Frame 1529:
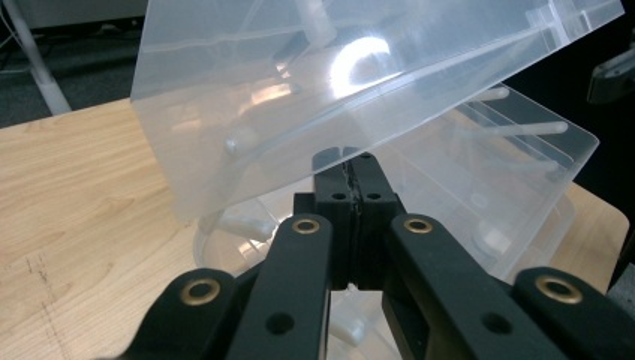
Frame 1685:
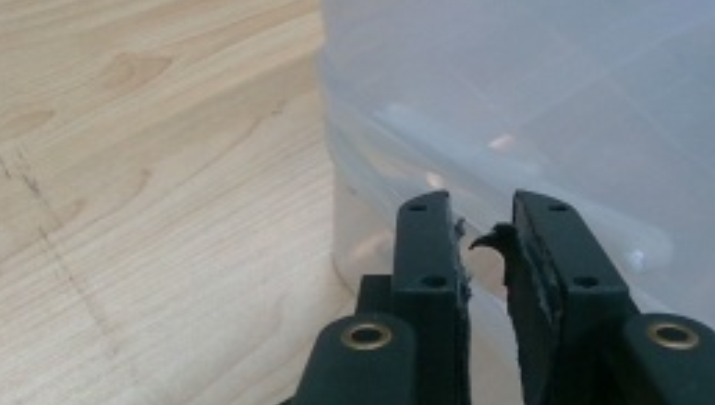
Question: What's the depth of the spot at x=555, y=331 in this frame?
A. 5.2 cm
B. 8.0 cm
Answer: B.

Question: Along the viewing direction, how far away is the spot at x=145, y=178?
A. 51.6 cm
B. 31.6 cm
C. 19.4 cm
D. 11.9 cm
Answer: B.

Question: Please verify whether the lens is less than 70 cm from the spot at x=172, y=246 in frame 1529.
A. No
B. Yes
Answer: B.

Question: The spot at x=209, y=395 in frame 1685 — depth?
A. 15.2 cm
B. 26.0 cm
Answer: B.

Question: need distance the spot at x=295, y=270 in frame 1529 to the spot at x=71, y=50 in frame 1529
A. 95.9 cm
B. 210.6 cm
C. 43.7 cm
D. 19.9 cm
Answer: B.

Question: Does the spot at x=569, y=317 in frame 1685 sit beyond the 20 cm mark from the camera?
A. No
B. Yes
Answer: A.

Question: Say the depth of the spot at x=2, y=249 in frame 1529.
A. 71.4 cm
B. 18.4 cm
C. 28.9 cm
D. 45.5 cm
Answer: C.

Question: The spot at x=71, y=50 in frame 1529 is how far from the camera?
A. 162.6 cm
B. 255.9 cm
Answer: A.

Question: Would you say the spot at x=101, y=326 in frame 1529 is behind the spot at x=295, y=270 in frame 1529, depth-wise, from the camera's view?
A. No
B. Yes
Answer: B.

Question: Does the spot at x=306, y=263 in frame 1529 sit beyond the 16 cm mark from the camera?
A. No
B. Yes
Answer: A.

